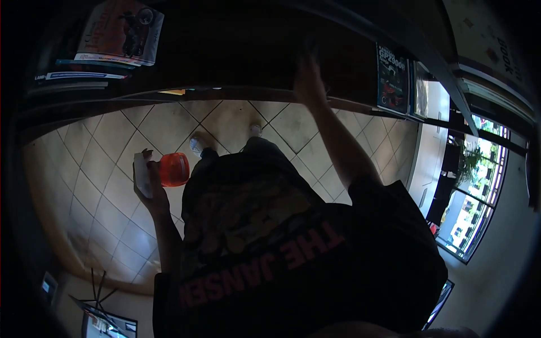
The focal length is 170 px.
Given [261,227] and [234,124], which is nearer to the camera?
[261,227]

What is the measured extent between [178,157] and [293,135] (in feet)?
4.296

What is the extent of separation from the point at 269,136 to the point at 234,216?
130.1cm

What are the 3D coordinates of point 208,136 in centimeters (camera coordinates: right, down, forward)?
(-54.6, -25.7, 132.1)

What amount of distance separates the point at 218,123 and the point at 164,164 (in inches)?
44.00

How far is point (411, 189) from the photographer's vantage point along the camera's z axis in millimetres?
1402

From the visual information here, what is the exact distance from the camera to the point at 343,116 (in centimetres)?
181.4

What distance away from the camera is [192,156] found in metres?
1.250

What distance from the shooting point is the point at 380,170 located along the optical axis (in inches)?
92.63

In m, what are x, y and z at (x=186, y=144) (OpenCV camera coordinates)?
(-0.725, -0.191, 1.266)

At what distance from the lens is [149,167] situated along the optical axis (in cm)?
27.1

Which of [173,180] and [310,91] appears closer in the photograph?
[173,180]

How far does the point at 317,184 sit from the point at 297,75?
163.7cm

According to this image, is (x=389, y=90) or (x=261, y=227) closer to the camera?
(x=261, y=227)

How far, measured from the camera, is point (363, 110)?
1.104m

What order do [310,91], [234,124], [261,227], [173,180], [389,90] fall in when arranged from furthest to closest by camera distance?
[234,124] → [389,90] → [310,91] → [173,180] → [261,227]

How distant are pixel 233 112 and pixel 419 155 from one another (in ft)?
6.157

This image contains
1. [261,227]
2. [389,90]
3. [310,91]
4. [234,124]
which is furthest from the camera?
[234,124]

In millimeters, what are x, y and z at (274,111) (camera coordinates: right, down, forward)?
(-14, -504, 1473)

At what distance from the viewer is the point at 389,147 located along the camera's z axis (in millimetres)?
2290

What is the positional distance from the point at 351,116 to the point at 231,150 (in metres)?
1.403

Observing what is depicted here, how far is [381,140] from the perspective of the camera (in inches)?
85.19

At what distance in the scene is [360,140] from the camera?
2.037m
